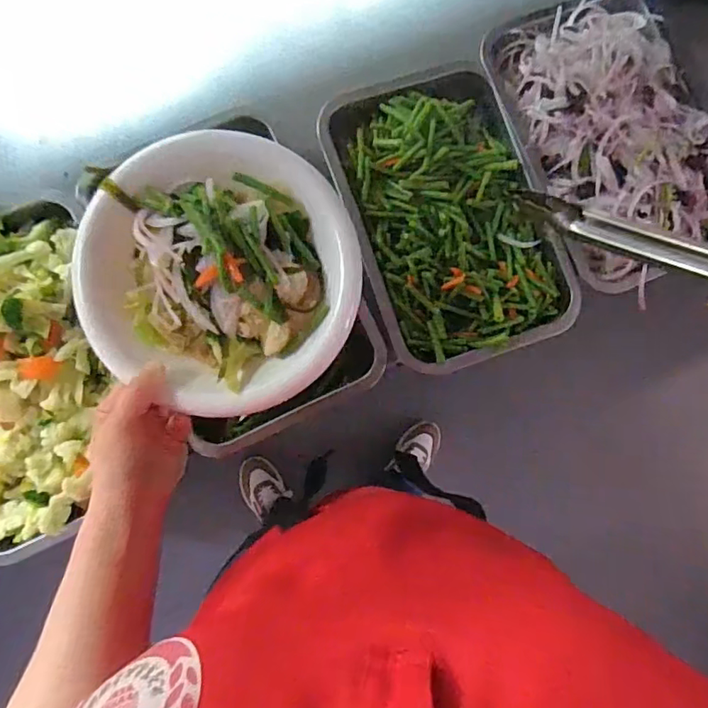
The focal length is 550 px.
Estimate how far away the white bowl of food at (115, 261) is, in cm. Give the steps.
Opposite edges: (71, 274), (361, 274)
Actual size ~ 21.8 cm
Size in pixels = 361 - 71 = 290 px
Depth = focal length * actual size / size in pixels = 550 * 21.8 / 290 = 41.3 cm
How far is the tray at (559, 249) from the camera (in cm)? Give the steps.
Opposite edges: (404, 75), (504, 355)
Actual size ~ 30.4 cm
Size in pixels = sqrt((504 - 404)**2 + (355 - 75)**2) = 297 px
Depth = focal length * actual size / size in pixels = 550 * 30.4 / 297 = 56.3 cm
